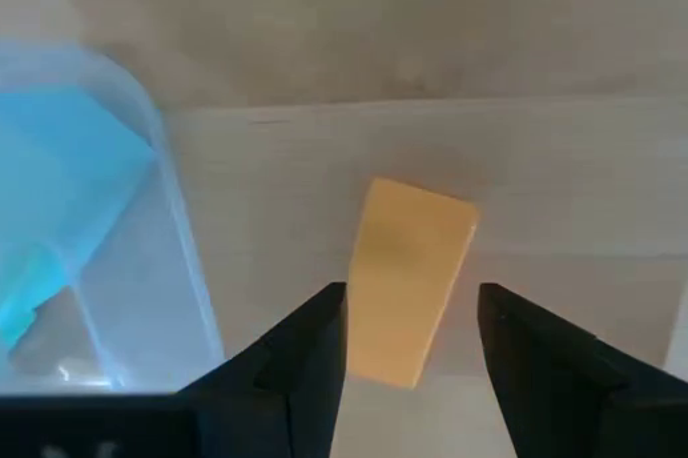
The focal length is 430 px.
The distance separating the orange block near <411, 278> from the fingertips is 10 millimetres.
